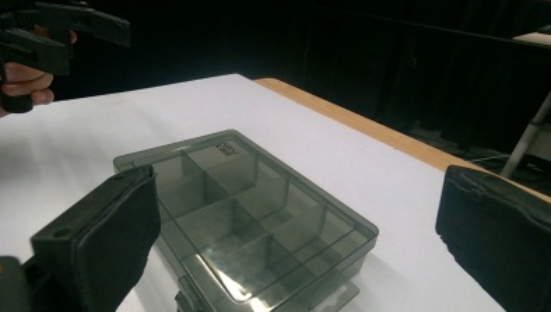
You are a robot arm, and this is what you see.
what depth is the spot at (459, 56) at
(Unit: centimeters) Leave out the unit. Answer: 171.2
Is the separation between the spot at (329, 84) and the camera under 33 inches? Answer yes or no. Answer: no
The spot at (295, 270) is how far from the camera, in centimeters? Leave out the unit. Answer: 19.1
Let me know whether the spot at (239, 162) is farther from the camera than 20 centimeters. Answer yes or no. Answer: yes
